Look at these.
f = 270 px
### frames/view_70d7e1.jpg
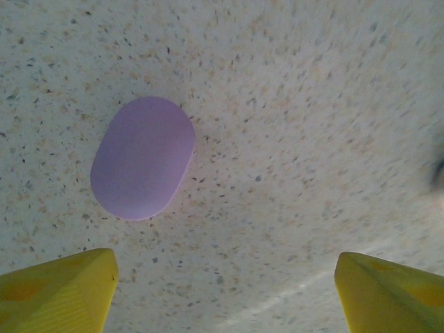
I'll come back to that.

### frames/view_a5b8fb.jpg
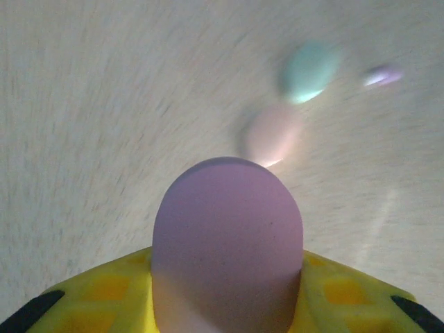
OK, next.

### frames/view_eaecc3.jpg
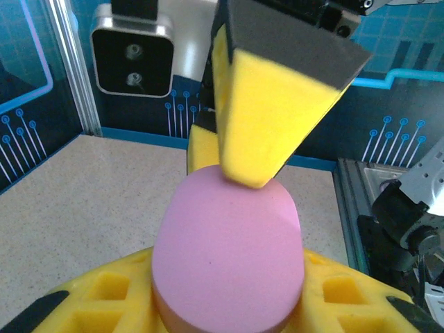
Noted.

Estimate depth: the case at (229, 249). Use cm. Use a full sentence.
The case at (229, 249) appears at a camera distance of 7.0 cm.
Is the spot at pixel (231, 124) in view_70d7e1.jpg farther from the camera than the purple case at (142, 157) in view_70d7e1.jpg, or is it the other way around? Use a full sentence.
Of the two, the spot at pixel (231, 124) in view_70d7e1.jpg and the purple case at (142, 157) in view_70d7e1.jpg, the farther is the spot at pixel (231, 124) in view_70d7e1.jpg.
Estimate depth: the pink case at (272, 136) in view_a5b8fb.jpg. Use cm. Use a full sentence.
The distance from the camera to the pink case at (272, 136) in view_a5b8fb.jpg is 24.1 cm.
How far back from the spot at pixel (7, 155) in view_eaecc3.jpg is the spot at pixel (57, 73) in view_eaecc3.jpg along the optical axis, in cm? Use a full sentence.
Subtracting the depth of the spot at pixel (7, 155) in view_eaecc3.jpg from that of the spot at pixel (57, 73) in view_eaecc3.jpg gives 9.4 cm.
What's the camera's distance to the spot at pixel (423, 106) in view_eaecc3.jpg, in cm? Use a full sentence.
The camera is separated from the spot at pixel (423, 106) in view_eaecc3.jpg by 60.1 cm.
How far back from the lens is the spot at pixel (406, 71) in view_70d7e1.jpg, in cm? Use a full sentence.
By my estimate, the spot at pixel (406, 71) in view_70d7e1.jpg is 15.9 cm from the camera.
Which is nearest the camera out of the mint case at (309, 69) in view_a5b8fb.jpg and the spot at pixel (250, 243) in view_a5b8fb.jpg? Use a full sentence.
Weighing the mint case at (309, 69) in view_a5b8fb.jpg against the spot at pixel (250, 243) in view_a5b8fb.jpg for camera distance, the nearer is the spot at pixel (250, 243) in view_a5b8fb.jpg.
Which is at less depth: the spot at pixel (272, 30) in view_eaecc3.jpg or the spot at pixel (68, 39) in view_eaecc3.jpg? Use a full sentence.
Of the spot at pixel (272, 30) in view_eaecc3.jpg and the spot at pixel (68, 39) in view_eaecc3.jpg, the camera is closer to the spot at pixel (272, 30) in view_eaecc3.jpg.
